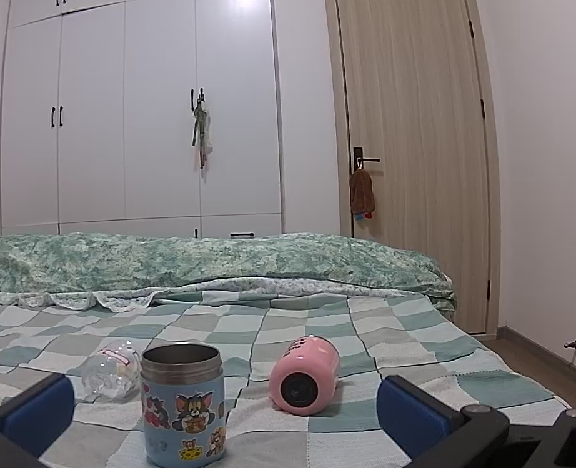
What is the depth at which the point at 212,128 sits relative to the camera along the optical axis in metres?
2.273

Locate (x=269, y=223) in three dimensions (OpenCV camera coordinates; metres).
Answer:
(-0.090, -0.052, 2.290)

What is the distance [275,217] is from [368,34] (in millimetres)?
1083

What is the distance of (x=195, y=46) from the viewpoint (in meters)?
2.257

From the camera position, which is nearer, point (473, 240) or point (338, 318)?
point (338, 318)

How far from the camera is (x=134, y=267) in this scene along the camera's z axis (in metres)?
1.236

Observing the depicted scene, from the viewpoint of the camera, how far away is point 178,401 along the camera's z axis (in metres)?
0.361

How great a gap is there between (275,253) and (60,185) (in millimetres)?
1624

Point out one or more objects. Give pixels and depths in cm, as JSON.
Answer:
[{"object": "pink cup", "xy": [303, 375], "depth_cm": 49.7}, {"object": "blue cartoon cup", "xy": [183, 413], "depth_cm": 36.2}]

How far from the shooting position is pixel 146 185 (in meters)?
2.283

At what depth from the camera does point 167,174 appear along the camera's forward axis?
2.280 meters

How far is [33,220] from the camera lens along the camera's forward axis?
7.517 feet

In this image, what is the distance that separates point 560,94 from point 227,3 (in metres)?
1.695

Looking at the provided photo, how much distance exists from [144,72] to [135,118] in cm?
25.8

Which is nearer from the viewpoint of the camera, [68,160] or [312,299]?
[312,299]

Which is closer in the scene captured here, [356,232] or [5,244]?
[5,244]

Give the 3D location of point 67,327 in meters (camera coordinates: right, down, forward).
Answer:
(-0.468, 0.197, 0.898)

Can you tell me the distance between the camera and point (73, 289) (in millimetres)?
1172
